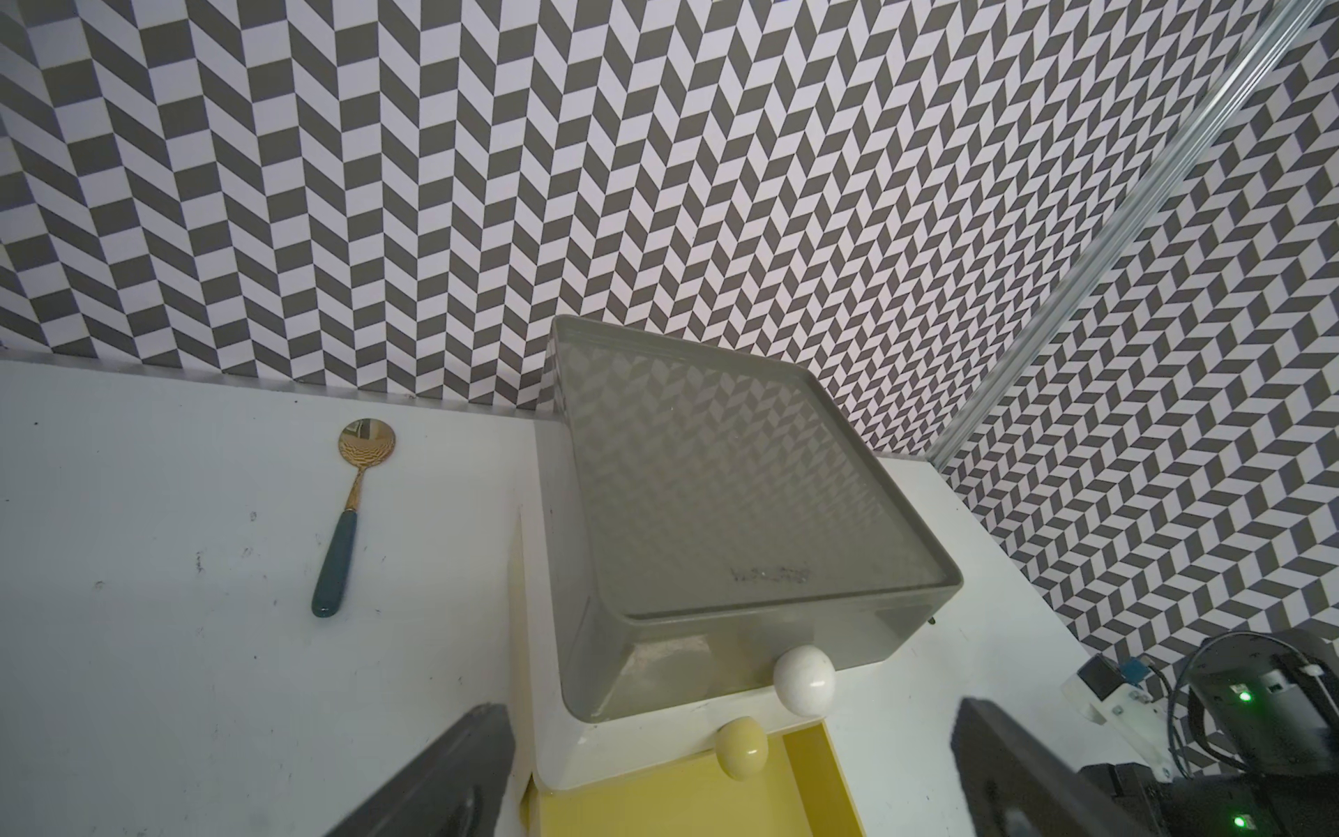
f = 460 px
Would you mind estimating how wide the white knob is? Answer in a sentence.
A gripper closing on the white knob needs an opening of about 0.028 m.
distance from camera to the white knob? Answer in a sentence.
In this image, the depth of the white knob is roughly 0.211 m.
